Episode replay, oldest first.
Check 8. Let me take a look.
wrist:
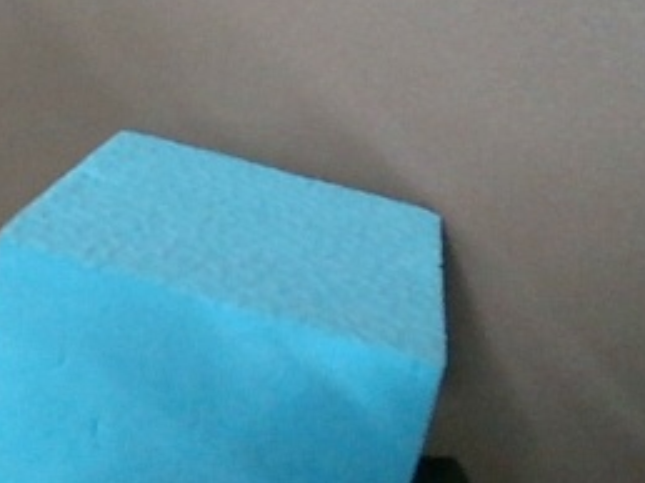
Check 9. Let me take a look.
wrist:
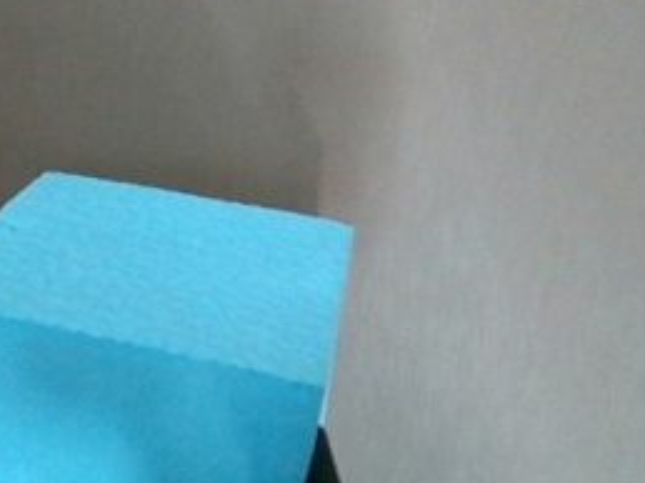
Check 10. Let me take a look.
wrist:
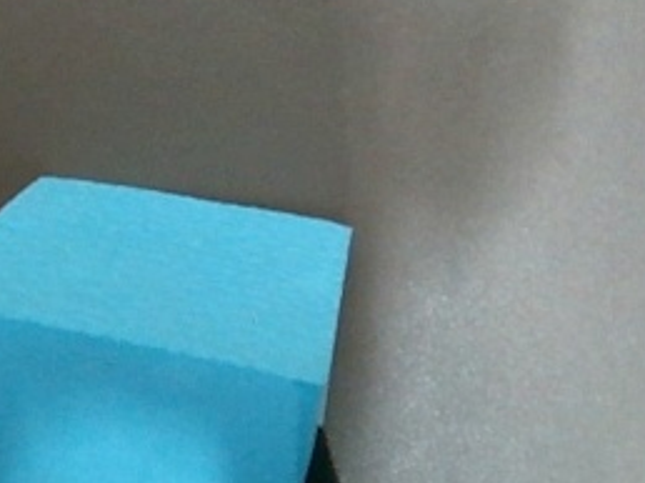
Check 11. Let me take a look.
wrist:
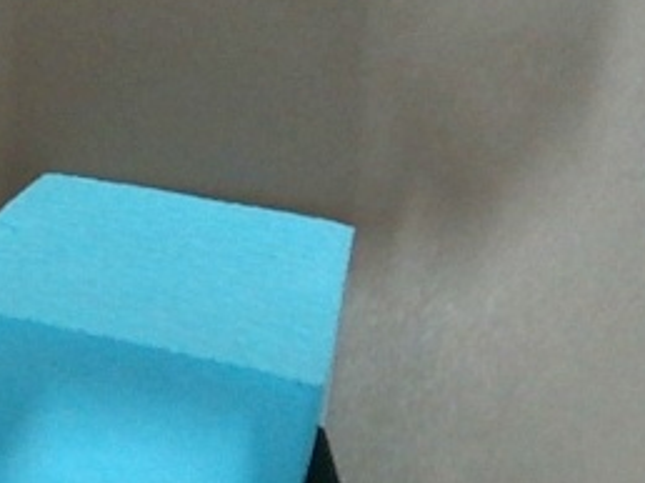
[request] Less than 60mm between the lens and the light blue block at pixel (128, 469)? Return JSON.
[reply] {"answer": false}
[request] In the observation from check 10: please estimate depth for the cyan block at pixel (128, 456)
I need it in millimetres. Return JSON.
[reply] {"answer_mm": 131}
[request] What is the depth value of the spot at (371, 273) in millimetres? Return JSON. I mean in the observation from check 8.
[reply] {"answer_mm": 142}
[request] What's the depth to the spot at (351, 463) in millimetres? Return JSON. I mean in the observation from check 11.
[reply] {"answer_mm": 202}
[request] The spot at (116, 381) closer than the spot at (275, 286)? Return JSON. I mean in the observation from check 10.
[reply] {"answer": true}
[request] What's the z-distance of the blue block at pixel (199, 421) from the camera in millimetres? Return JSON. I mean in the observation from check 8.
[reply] {"answer_mm": 127}
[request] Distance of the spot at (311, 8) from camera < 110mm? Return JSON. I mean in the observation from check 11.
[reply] {"answer": false}
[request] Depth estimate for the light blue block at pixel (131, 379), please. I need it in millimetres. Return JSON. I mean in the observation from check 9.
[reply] {"answer_mm": 127}
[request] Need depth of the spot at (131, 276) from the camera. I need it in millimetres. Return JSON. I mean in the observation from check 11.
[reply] {"answer_mm": 143}
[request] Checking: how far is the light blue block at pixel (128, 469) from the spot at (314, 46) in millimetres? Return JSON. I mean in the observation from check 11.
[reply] {"answer_mm": 81}
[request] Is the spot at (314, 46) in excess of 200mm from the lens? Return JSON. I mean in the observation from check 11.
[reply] {"answer": false}
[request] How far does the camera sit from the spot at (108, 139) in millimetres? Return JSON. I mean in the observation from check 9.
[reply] {"answer_mm": 186}
